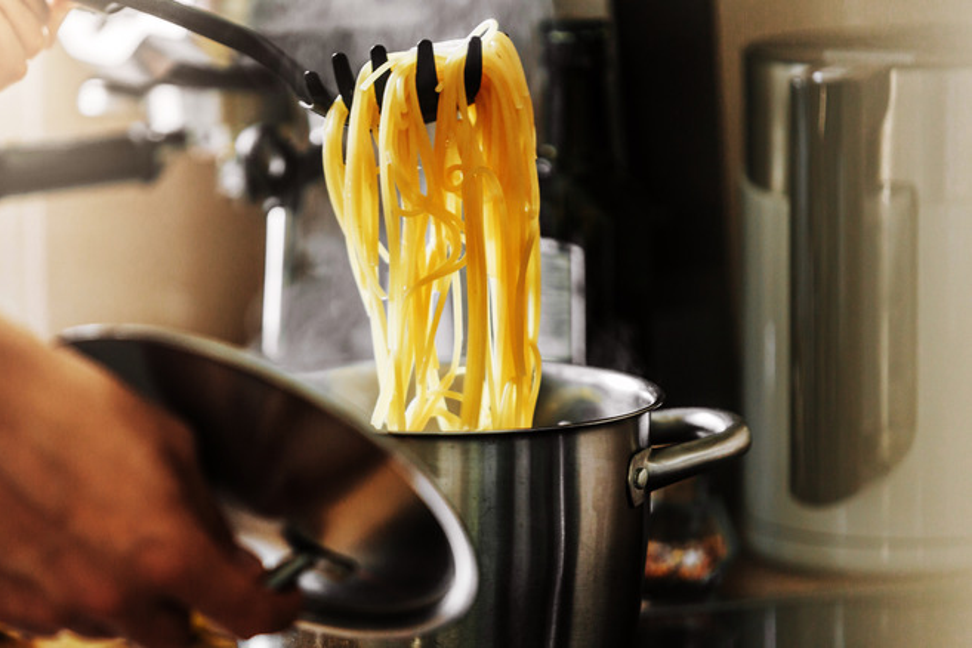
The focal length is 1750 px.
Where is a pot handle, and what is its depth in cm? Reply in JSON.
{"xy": [684, 447], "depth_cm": 89.0}
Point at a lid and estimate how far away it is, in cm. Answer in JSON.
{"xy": [305, 483], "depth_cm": 75.2}
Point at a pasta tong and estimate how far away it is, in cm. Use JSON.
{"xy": [420, 74], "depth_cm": 87.7}
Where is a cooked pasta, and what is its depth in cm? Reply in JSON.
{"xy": [444, 237], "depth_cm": 95.2}
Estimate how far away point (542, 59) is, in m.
1.229
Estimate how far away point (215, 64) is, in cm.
130.9
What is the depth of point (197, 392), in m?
0.739
